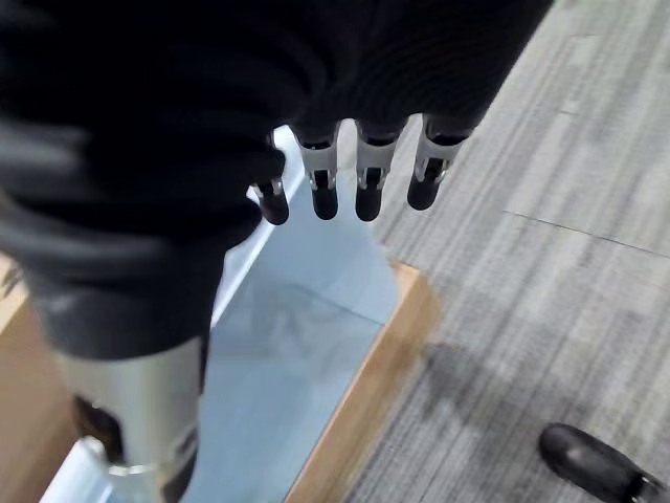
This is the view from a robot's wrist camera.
- Quick one: the spot at pixel (453, 370) or the spot at pixel (394, 342), which is farther out from the camera?
- the spot at pixel (453, 370)
